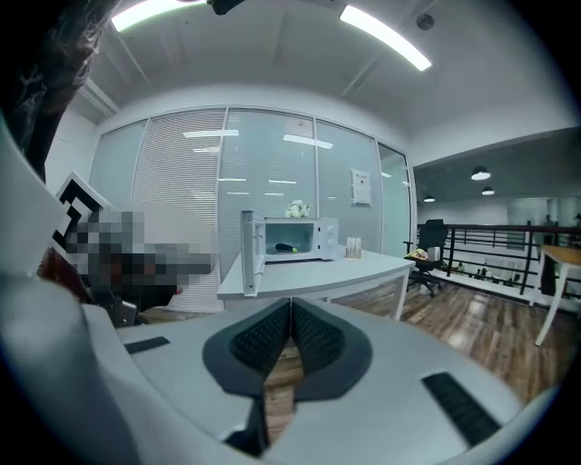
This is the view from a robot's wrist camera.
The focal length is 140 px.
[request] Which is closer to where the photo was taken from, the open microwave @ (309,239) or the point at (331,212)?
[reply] the open microwave @ (309,239)
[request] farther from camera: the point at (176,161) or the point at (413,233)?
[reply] the point at (413,233)
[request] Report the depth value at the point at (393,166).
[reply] 6.2 feet
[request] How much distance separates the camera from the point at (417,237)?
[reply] 6.7 feet
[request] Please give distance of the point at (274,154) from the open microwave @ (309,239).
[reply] 3.5 feet
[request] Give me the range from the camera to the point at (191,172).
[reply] 3.9 feet
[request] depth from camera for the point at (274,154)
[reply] 4.5 feet
